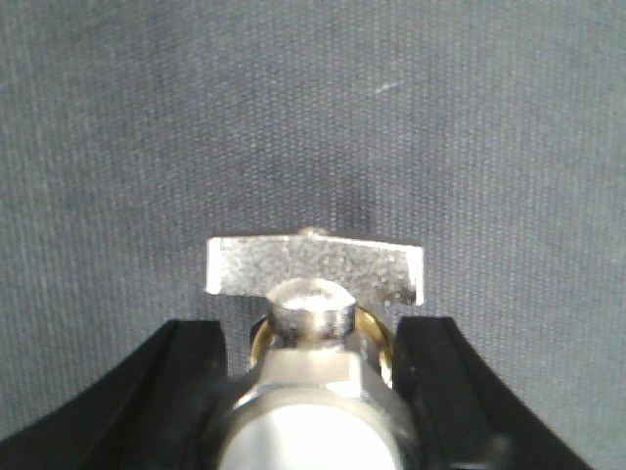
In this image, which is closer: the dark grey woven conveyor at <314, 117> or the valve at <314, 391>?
Pretty sure it's the valve.
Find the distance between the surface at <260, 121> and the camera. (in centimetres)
Maybe 14.8 centimetres.
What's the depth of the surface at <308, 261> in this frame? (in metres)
The camera is 0.113 metres from the surface at <308, 261>.
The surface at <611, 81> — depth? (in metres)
The depth is 0.146 metres.
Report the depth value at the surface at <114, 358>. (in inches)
About 6.3 inches from the camera.
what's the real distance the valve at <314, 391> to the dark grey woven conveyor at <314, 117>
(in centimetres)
That's roughly 8.8 centimetres.
